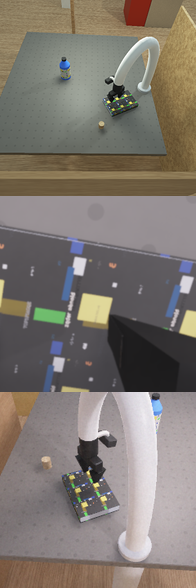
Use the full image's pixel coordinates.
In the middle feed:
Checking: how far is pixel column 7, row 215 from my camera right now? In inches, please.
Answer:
5.4 in.
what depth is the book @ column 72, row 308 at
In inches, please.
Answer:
Estimated at 5.4 in.
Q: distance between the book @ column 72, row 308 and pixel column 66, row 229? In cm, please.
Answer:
Close to 5.1 cm.
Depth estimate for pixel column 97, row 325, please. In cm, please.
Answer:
14.5 cm, roughly.
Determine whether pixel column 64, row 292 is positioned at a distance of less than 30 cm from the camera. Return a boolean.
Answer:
True
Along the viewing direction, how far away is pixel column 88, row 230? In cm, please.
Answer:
Depth: 15.2 cm.
